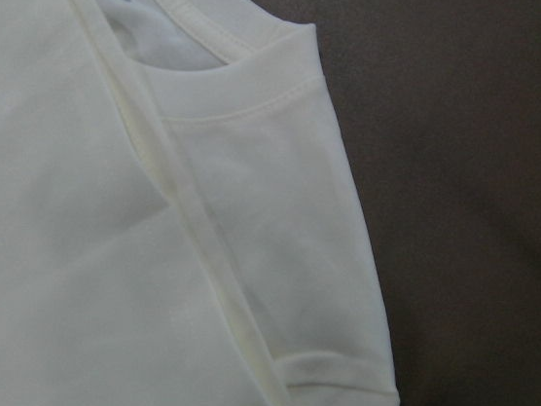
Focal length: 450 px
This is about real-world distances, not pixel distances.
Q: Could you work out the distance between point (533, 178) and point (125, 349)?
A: 16.0 centimeters.
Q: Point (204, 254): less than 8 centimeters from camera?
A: Nope.
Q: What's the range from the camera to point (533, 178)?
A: 15.6 centimeters.
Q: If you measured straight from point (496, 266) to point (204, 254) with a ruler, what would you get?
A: 10.4 centimeters.
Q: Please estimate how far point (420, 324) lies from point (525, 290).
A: 3.7 centimeters.
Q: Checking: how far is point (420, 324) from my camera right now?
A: 15.2 centimeters.
